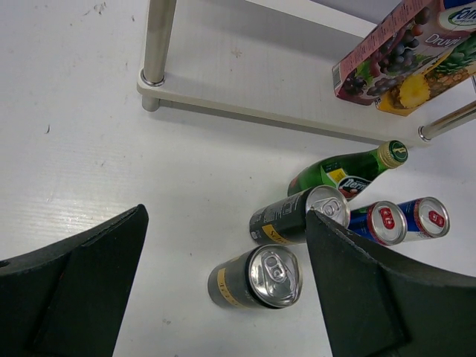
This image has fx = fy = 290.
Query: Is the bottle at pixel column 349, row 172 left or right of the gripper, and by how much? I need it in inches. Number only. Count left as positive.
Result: -5.4
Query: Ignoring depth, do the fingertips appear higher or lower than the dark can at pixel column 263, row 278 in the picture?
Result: Higher.
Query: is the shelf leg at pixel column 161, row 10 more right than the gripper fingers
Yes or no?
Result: No.
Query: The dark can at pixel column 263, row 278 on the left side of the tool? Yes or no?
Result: No.
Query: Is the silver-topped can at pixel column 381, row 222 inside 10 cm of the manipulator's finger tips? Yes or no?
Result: No.
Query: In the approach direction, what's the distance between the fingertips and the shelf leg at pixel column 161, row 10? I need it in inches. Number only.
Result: 8.0
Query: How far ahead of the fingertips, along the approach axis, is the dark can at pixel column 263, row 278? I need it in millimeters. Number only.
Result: 14
